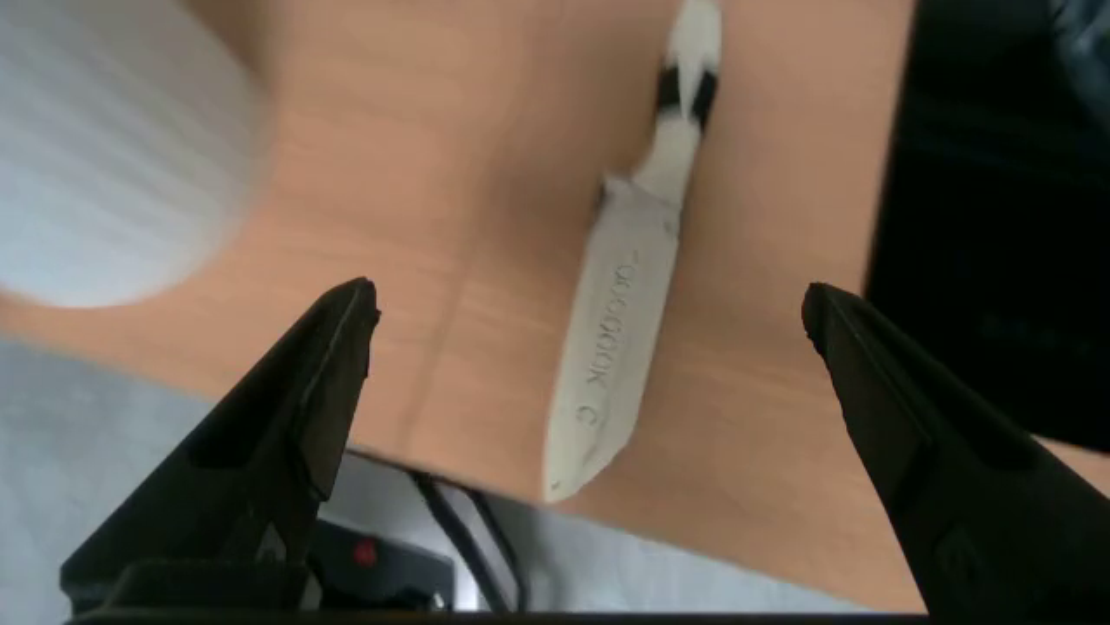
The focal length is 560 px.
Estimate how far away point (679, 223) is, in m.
0.315
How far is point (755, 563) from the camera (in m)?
0.278
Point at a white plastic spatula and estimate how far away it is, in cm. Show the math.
Location: (633, 236)
Opposite edges: (588, 241), (674, 261)
Span in pixels = √((674 - 588)² + (261 - 241)²) = 88 px
Actual span ≈ 4.8 cm
Depth = focal length · actual span / span in pixels = 560 · 4.8 / 88 = 30.5 cm
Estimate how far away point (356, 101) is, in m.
0.335
